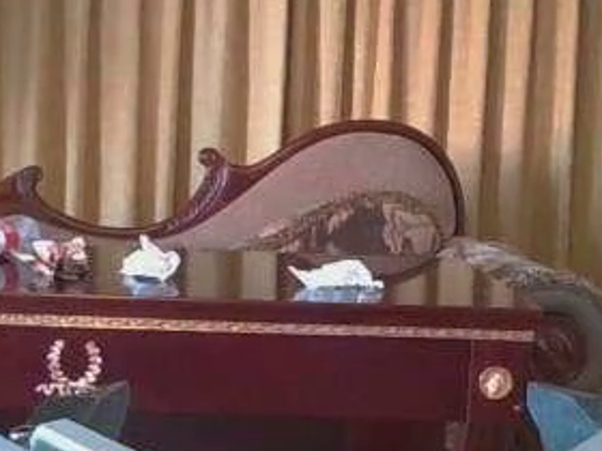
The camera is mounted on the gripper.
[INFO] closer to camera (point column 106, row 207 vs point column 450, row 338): point column 450, row 338
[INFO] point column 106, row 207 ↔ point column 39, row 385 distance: 2.166 m
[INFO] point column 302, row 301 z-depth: 1.085 m
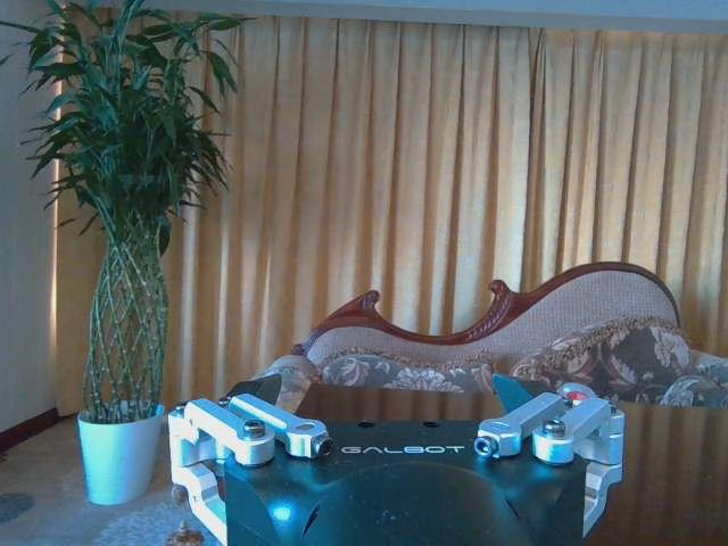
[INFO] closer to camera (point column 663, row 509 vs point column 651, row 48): point column 663, row 509
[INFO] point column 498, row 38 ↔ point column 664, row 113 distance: 1.021 m
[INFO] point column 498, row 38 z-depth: 2.452 m
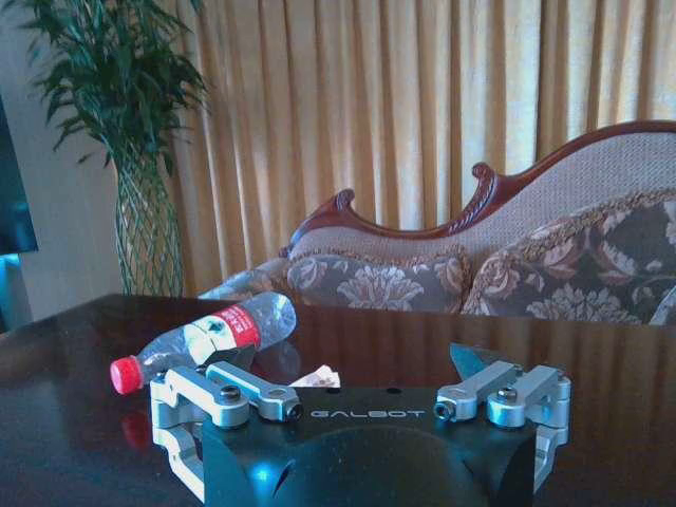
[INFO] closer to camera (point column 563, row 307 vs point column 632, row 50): point column 563, row 307
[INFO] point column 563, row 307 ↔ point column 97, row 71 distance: 2.034 m
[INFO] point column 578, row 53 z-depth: 1.863 m
